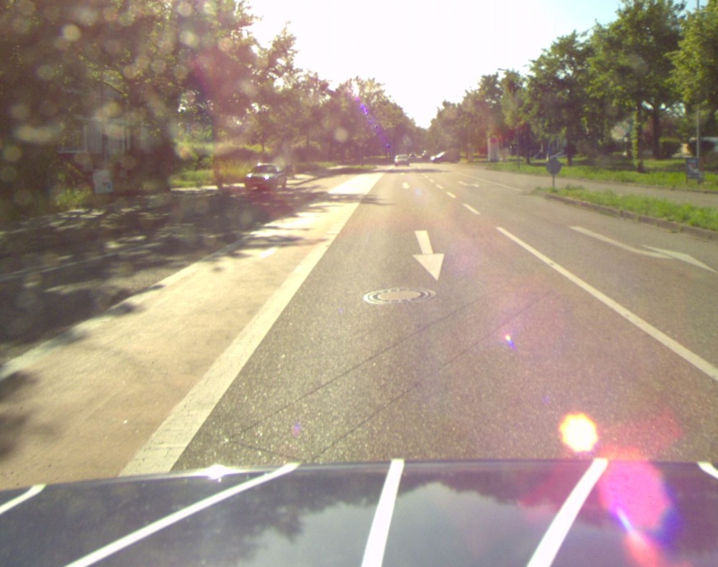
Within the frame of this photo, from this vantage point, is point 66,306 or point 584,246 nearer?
point 66,306

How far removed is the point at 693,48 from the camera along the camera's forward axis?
19083mm

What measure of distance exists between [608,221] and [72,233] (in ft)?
41.2

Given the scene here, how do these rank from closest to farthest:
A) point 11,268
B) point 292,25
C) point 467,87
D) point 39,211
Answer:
point 11,268
point 39,211
point 292,25
point 467,87

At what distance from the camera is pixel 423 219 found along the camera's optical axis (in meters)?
15.0

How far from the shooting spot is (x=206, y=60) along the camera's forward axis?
87.1 ft

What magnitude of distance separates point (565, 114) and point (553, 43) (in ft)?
25.1

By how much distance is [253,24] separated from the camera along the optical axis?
3618 cm

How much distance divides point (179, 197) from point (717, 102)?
21.7 metres

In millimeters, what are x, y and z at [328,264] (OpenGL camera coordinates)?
(-461, 353, -9754)

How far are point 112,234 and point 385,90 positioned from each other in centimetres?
5596

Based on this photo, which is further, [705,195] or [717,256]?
[705,195]

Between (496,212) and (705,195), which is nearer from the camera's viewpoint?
(496,212)

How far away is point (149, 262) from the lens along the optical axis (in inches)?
432

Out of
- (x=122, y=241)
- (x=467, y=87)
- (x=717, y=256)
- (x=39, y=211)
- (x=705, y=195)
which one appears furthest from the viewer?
(x=467, y=87)

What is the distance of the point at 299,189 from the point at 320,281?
2457 centimetres

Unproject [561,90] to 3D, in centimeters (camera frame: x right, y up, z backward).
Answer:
(1384, 1303, -3830)

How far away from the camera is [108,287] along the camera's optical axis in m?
8.96

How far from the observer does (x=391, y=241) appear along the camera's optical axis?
11841 mm

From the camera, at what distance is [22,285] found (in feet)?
31.2

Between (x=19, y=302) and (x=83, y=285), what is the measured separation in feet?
3.30

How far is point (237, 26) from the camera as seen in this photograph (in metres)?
34.9

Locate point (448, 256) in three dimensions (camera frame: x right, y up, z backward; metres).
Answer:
(1.47, 0.46, -9.72)
